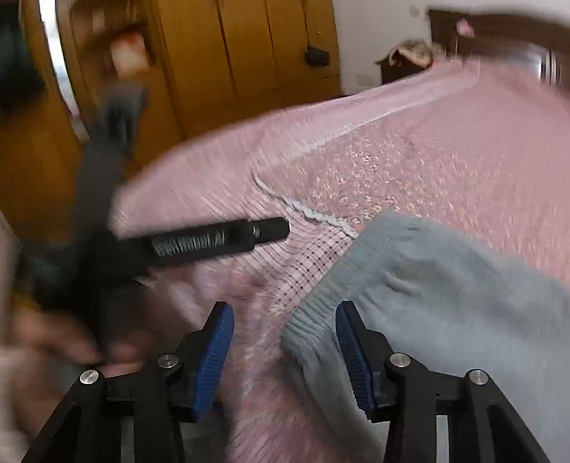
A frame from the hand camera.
Range to point (316,256)?
(a) 51.8 cm
(b) 27.2 cm
(b) 27.2 cm
Which is nearer in depth, point (429,316) or point (189,185)?
(a) point (189,185)
(b) point (429,316)
(b) point (429,316)
What's the depth to point (262,280)?
(a) 12.4 cm
(b) 26.4 cm
(c) 5.8 cm
(b) 26.4 cm
